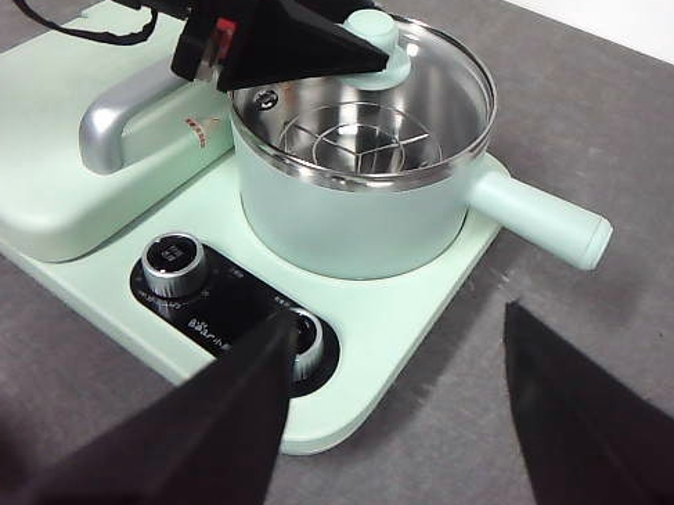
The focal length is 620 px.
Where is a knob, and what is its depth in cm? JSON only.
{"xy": [173, 258], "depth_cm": 34.7}
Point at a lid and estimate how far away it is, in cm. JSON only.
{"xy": [397, 126], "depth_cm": 39.8}
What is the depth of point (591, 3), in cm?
70.5
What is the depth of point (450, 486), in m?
0.351
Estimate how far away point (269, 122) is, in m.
0.366
